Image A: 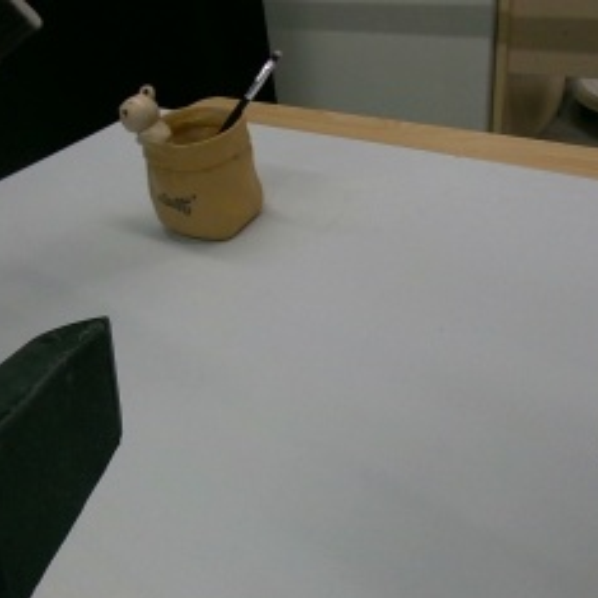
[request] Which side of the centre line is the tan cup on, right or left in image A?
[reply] left
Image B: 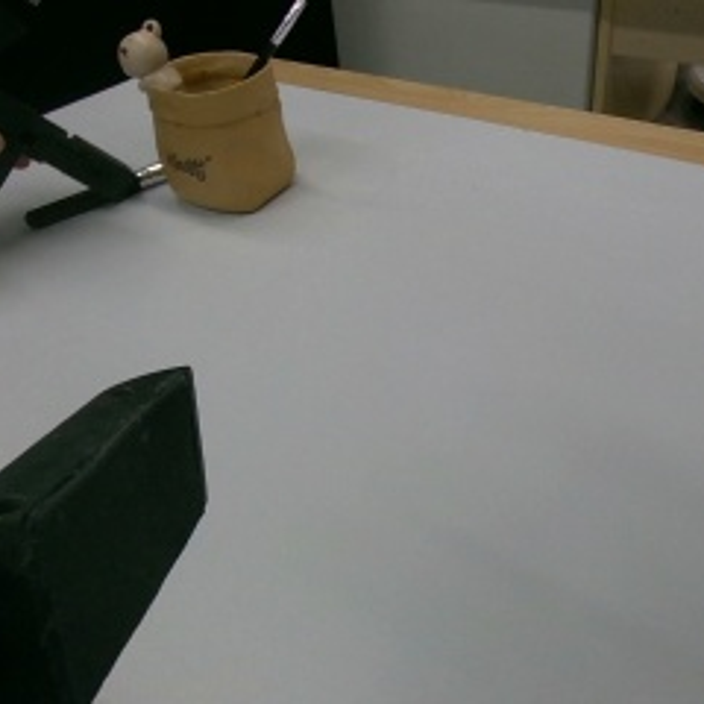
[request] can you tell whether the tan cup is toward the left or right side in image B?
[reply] left
